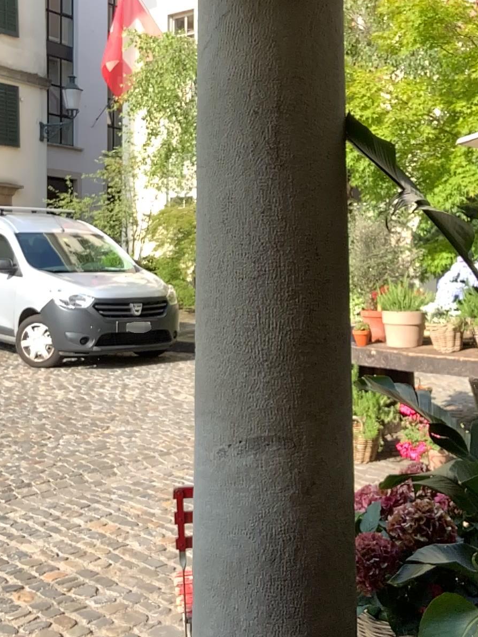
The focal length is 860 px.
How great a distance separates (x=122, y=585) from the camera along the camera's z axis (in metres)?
3.69

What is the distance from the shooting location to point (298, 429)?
1.89 metres

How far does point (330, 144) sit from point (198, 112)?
0.31m

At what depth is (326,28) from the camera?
1.87 m

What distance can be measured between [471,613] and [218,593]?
1.85 ft

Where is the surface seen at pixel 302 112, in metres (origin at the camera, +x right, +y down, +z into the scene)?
(0.14, -0.45, 1.86)

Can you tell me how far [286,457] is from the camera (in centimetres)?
189

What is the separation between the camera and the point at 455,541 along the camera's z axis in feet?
7.73

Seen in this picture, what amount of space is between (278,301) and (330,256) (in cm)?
16

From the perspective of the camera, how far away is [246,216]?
6.10ft

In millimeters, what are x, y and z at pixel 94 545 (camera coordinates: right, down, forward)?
(-682, 1074, 4149)

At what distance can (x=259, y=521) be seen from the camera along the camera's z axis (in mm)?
1900

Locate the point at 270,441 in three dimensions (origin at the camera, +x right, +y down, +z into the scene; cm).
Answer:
(7, 27, 189)

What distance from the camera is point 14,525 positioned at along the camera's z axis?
14.7 feet

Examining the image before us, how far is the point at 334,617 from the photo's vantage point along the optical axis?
1.97 m
